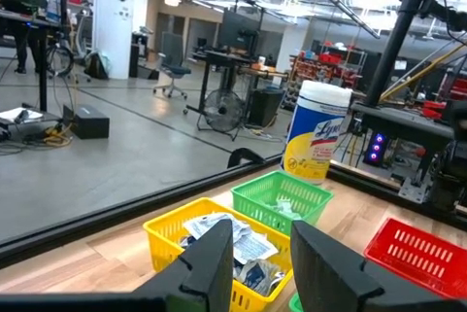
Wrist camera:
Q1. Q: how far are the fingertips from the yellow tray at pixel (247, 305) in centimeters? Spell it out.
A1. twenty-two centimetres

